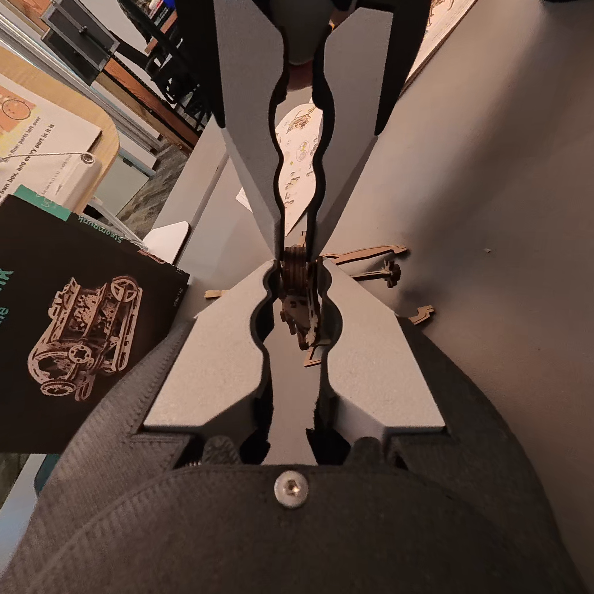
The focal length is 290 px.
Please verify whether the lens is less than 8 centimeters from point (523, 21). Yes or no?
No.

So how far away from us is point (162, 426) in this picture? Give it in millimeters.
66 millimeters.

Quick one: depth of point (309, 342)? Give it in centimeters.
14.6 centimeters.

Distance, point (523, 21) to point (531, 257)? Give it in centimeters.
19.8 centimeters.

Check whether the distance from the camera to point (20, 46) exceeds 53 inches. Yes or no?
Yes.

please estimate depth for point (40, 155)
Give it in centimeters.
29.4 centimeters.

